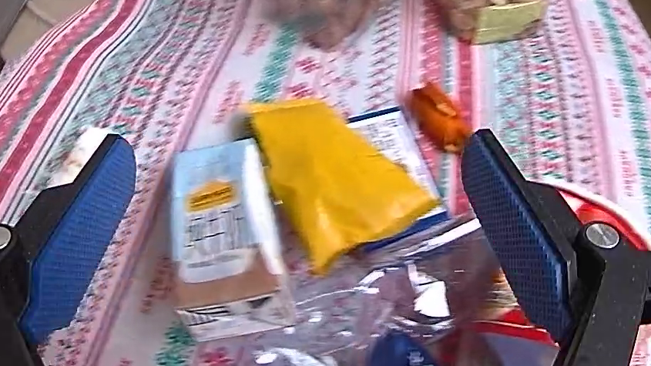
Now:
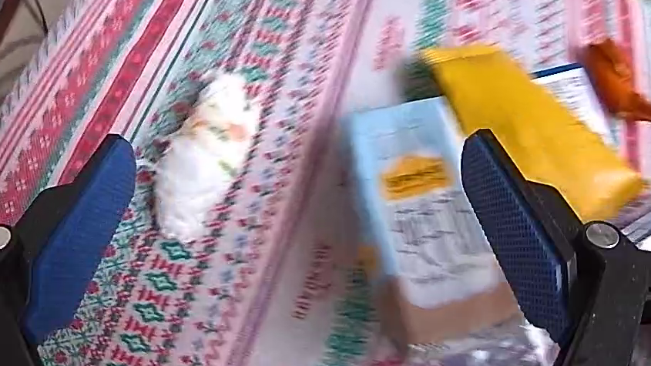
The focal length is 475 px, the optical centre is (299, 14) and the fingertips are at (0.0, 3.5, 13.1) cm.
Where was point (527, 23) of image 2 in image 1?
[359, 78]
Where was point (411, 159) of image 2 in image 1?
[213, 183]
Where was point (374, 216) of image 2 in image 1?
[176, 223]
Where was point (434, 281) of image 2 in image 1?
[202, 266]
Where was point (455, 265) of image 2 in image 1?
[221, 255]
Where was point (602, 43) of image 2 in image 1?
[424, 87]
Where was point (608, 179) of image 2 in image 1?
[405, 201]
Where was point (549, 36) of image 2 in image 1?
[381, 87]
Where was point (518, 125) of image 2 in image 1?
[315, 159]
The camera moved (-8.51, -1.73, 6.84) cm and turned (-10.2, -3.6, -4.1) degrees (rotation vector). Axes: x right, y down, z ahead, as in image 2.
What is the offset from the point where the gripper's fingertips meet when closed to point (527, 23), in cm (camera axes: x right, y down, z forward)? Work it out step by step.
In image 1: (359, 78)
Lens distortion: too large to triangulate
Depth by eye ~ 29.4 cm
Right of the camera ~ 15.4 cm
Down from the camera ~ 0.6 cm
From the fingertips = (right, down, depth) - fingertips = (15.4, 0.6, 29.4) - (0.0, 3.5, 13.1) = (15.4, -2.9, 16.3) cm
If I closed now, would that point be between the fingertips? no
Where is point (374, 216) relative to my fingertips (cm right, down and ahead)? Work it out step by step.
In image 1: (176, 223)
Lens distortion: too large to triangulate
Depth by eye ~ 17.3 cm
Right of the camera ~ 2.9 cm
Down from the camera ~ 7.9 cm
From the fingertips = (right, down, depth) - fingertips = (2.9, 7.9, 17.3) - (0.0, 3.5, 13.1) = (2.9, 4.4, 4.2) cm
If I closed now, would that point be between the fingertips? no
